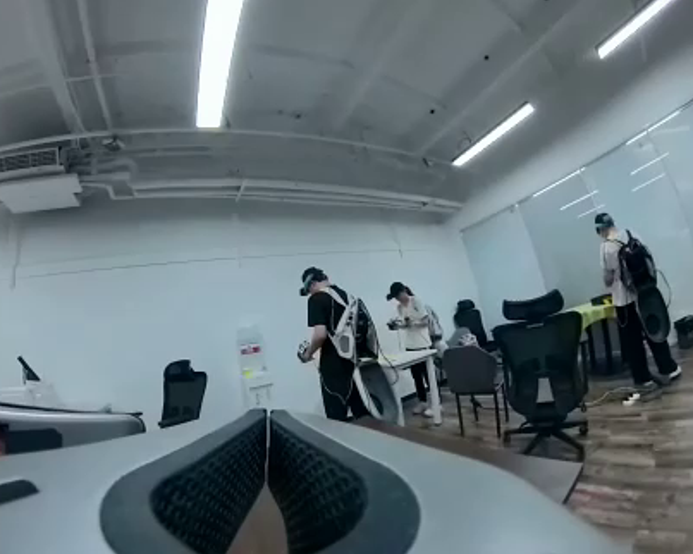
Is the spot at pixel column 267, row 50 nearer to the camera than the spot at pixel column 310, row 69, or the other way round?

spot at pixel column 267, row 50

Is the spot at pixel column 248, row 248 nearer to the camera than the spot at pixel column 160, row 300, or the other way round?

spot at pixel column 160, row 300

Is the spot at pixel column 104, row 257 nearer to the camera than the spot at pixel column 219, row 152, or the other way round?

spot at pixel column 104, row 257

dist the spot at pixel column 219, row 152 to the spot at pixel column 160, row 300 in metres? Number only.

1.77

So is the spot at pixel column 138, row 257 further from the camera than 1 meter, would you say?

yes

